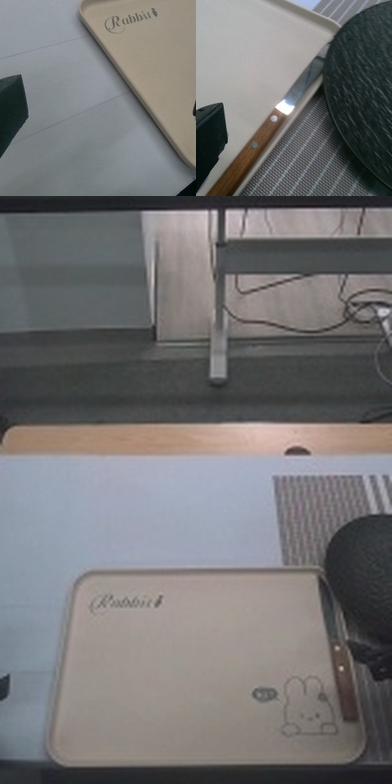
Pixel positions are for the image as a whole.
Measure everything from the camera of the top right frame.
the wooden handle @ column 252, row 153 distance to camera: 143 millimeters.
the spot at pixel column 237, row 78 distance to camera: 188 millimeters.
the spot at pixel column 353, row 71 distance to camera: 164 millimeters.
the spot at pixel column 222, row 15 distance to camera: 228 millimeters.
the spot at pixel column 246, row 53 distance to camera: 201 millimeters.
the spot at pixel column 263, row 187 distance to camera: 144 millimeters.
